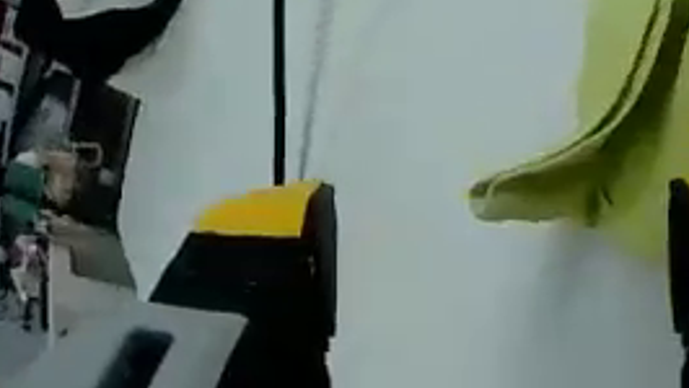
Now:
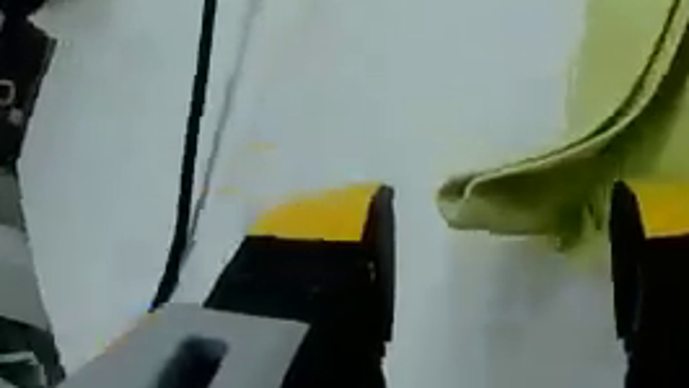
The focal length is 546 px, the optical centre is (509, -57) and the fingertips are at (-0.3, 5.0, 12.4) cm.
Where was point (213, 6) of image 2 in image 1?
[282, 48]
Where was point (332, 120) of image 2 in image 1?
[394, 143]
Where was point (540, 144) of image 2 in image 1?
[549, 145]
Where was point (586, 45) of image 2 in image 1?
[586, 57]
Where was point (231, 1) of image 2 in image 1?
[298, 43]
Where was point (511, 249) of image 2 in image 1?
[551, 234]
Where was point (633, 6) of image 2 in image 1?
[619, 17]
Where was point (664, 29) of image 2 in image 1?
[645, 36]
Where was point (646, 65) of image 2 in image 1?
[631, 70]
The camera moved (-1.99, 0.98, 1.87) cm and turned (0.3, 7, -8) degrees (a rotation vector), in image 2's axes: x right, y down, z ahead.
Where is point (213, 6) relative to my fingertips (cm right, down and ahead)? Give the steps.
Same point in image 1: (282, 48)
Lens distortion: too large to triangulate
Depth by eye ≈ 24.3 cm
Right of the camera ≈ -14.8 cm
Down from the camera ≈ 3.1 cm
Offset = (right, down, depth) - fingertips = (-14.8, 3.1, 24.3) - (-0.3, 5.0, 12.4) = (-14.5, -1.9, 11.9) cm
Between the fingers? no
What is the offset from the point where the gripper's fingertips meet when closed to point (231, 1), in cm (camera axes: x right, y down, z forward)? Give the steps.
Same point in image 1: (298, 43)
Lens distortion: too large to triangulate
Depth by eye ≈ 28.8 cm
Right of the camera ≈ -16.2 cm
Down from the camera ≈ 3.4 cm
Offset = (right, down, depth) - fingertips = (-16.2, 3.4, 28.8) - (-0.3, 5.0, 12.4) = (-15.9, -1.6, 16.4) cm
Between the fingers? no
